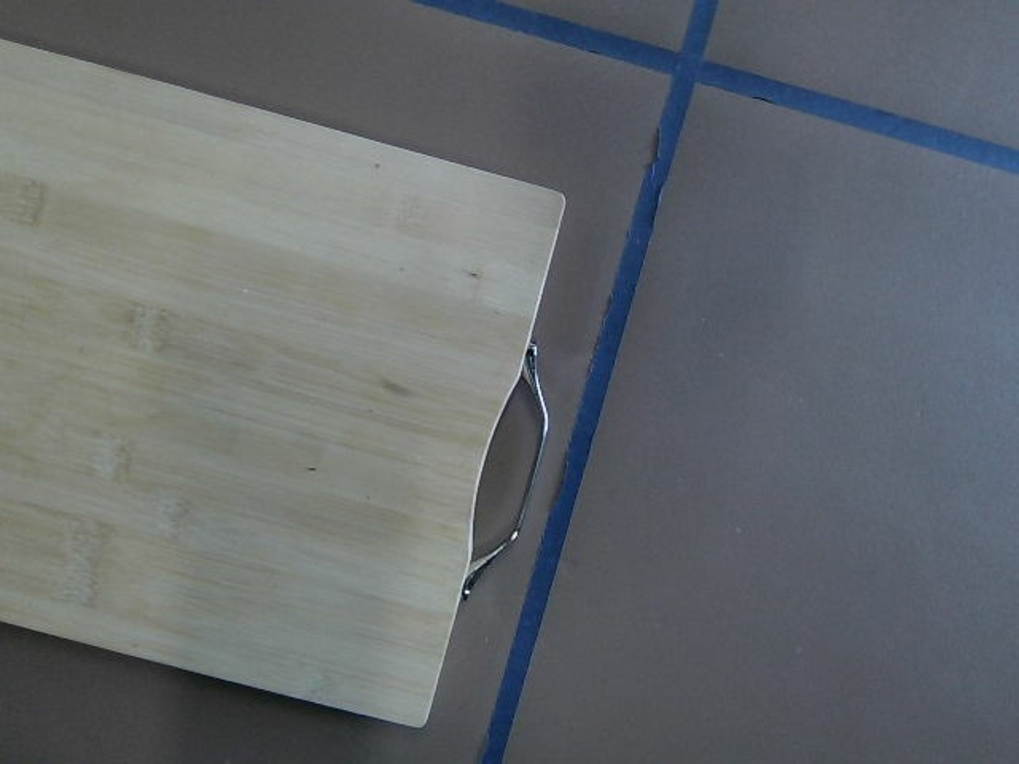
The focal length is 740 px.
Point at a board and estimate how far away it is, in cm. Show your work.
Pixel: (239, 400)
Endpoints: (142, 658), (284, 118)
Size in pixels = sqrt((284 - 142)**2 + (658 - 118)**2) = 558 px
Actual size ~ 24.1 cm
Depth = focal length * actual size / size in pixels = 740 * 24.1 / 558 = 32.0 cm
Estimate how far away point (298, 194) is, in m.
0.31
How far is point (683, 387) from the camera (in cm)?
33.1
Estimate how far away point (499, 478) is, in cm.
32.8
